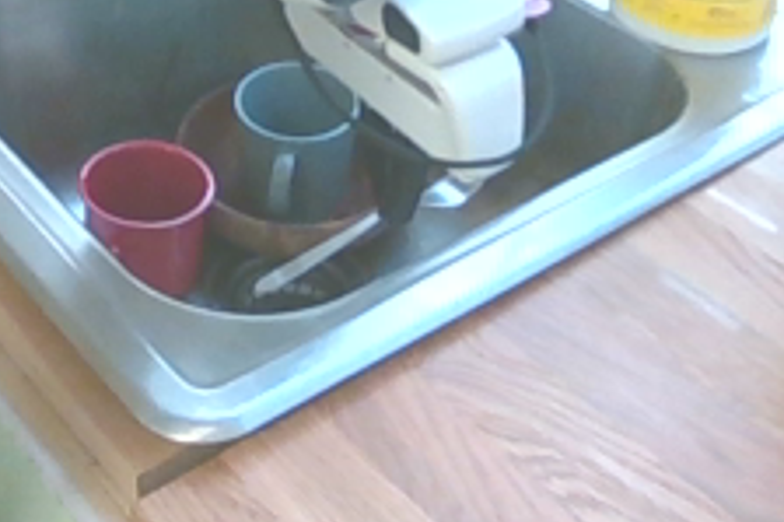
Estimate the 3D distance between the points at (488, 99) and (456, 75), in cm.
2.3
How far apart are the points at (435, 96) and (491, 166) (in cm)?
4.9
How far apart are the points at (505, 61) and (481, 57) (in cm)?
1.4
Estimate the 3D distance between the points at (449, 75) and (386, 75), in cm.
7.7
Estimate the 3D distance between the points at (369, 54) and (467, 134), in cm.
9.8
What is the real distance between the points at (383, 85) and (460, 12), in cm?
9.8
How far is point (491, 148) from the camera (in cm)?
75.0
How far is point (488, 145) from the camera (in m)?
0.748
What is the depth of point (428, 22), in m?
0.721
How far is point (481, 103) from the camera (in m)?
0.734
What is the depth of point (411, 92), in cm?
78.2
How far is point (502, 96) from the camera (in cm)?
73.9
